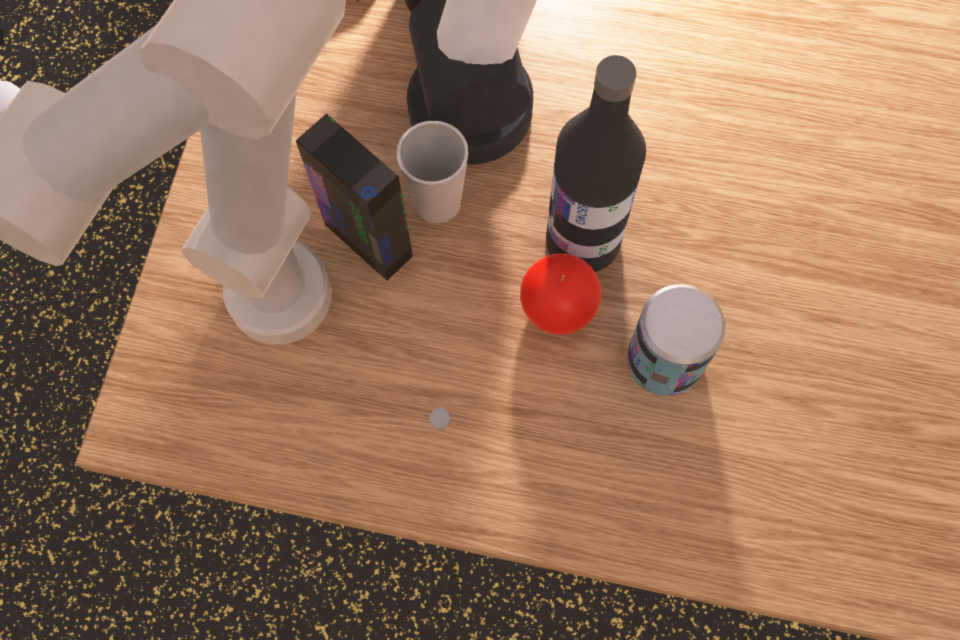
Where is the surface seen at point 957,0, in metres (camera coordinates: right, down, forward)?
(0.523, -0.350, 1.160)

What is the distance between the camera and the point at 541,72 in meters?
1.13

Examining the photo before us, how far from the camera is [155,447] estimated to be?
100.0 cm

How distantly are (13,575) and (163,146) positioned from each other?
140.2cm

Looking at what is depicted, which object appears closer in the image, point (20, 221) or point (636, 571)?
point (20, 221)

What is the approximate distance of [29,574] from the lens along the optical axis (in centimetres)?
176.1

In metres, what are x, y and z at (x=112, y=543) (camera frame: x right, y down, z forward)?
(-0.617, 0.375, 1.776)

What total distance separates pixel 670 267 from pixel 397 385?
0.30 metres

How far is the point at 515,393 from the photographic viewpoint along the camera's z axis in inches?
39.91

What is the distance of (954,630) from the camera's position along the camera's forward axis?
936 mm

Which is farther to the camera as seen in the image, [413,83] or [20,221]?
[413,83]

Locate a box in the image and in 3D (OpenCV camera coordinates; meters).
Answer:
(357,196), at (-0.104, -0.105, 0.896)

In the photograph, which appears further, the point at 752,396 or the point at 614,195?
the point at 752,396

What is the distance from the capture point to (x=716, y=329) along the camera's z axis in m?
0.92

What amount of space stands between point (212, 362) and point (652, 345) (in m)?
0.42

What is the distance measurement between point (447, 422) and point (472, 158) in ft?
0.90

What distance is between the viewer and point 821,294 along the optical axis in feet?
3.43

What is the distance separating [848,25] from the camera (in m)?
1.15

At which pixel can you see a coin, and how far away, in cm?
[439,418], 100.4 cm
